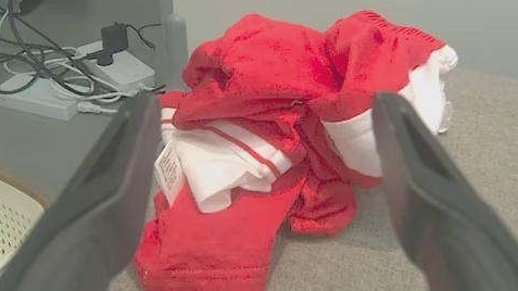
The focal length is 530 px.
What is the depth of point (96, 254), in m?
0.076
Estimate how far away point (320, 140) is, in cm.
31.2
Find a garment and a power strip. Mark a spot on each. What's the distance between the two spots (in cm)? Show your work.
Garment: pixel (267, 126), depth ≈ 31.2 cm
Power strip: pixel (127, 72), depth ≈ 125.0 cm
Gap in the image plane ≈ 33.9 cm
Depth gap = 125.0 - 31.2 = 93.8 cm
Total distance = √(gap in the image plane² + depth gap²) = √(33.9² + 93.8²) = 99.7 cm
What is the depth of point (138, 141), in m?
0.092
